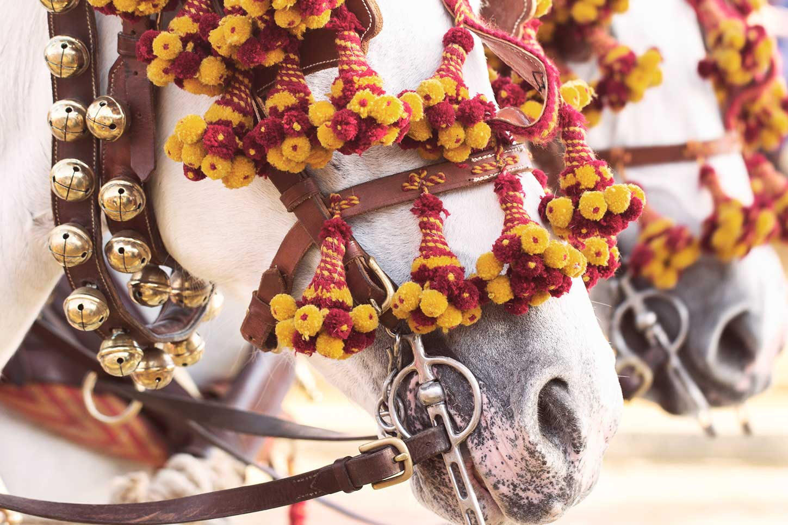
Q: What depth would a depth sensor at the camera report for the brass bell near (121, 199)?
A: approx. 104.7 centimeters
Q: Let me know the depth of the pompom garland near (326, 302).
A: approx. 96.1 centimeters
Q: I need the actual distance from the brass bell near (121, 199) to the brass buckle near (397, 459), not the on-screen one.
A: approx. 32.0 centimeters
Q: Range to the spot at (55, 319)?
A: approx. 154.7 centimeters
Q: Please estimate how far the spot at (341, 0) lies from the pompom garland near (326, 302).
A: approx. 23.6 centimeters
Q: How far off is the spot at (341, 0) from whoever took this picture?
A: approx. 96.8 centimeters
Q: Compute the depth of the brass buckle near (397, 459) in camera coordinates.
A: approx. 97.5 centimeters
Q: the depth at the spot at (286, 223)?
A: approx. 102.6 centimeters
